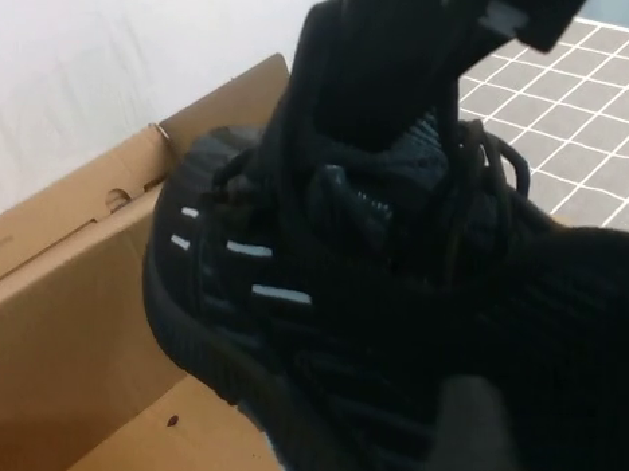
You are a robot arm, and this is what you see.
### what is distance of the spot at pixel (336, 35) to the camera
I'd say 20.2 cm.

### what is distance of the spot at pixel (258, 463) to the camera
I'd say 46.5 cm.

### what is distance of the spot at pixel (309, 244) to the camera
I'd say 21.3 cm.

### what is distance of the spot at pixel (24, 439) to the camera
I'd say 45.2 cm.

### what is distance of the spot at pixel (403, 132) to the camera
I'd say 21.6 cm.

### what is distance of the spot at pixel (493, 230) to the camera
I'd say 21.1 cm.

